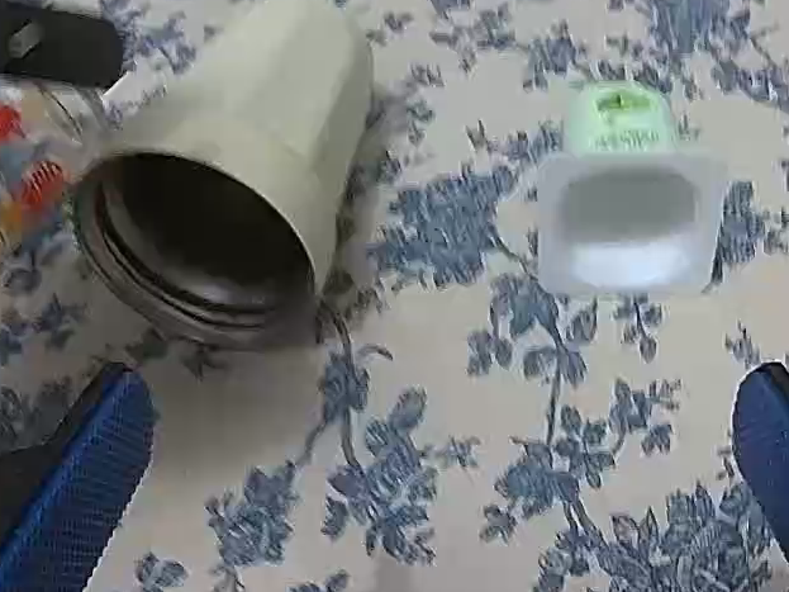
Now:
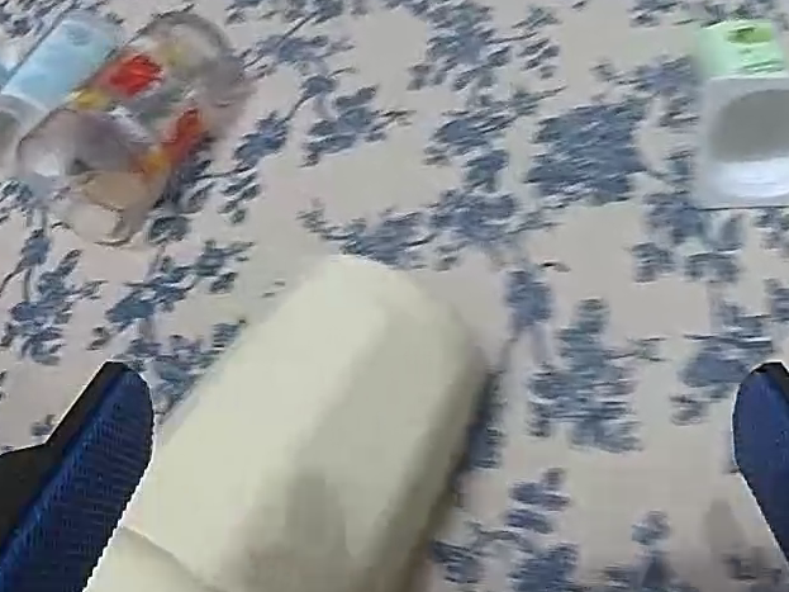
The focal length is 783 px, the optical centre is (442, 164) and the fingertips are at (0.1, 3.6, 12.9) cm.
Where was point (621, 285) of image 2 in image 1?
[447, 377]
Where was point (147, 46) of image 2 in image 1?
[12, 97]
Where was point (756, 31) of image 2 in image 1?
[632, 98]
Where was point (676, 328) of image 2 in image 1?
[500, 430]
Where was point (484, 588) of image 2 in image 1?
out of view
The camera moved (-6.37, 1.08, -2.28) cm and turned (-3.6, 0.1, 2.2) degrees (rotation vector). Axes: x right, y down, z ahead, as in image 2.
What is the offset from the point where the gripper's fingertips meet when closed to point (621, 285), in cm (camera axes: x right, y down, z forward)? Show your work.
In image 1: (447, 377)
Lens distortion: small
Without the rotation = (447, 377) rotated by (3.6, -0.1, -2.2) degrees = (453, 325)
Disparity in x = 453 − 621 = -168 px
Pixels from centre = 453 − 442 = 11 px
Depth = (focal length × move right − pixels from centre × move ahead) / disparity = (783 × (-6.37) − 11 × (-2.28)) / (-168) = (-4987.71 − (-25.08)) / (-168) = -4962.63 / (-168) = 29.5 cm
Right of the camera ≈ 6.9 cm
Down from the camera ≈ 4.7 cm
Offset = (right, down, depth) − fingertips = (6.9, 4.7, 29.5) − (0.1, 3.6, 12.9) = (6.8, 1.1, 16.6) cm
Is that point where the fingertips would close? no
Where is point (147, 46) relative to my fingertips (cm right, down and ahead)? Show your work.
In image 1: (12, 97)
Lens distortion: too large to triangulate
Estimated depth ≈ 34.1 cm
Right of the camera ≈ -13.7 cm
Down from the camera ≈ -5.4 cm
Offset = (right, down, depth) − fingertips = (-13.7, -5.4, 34.1) − (0.1, 3.6, 12.9) = (-13.8, -9.0, 21.2) cm
Is that point where the fingertips would close? no
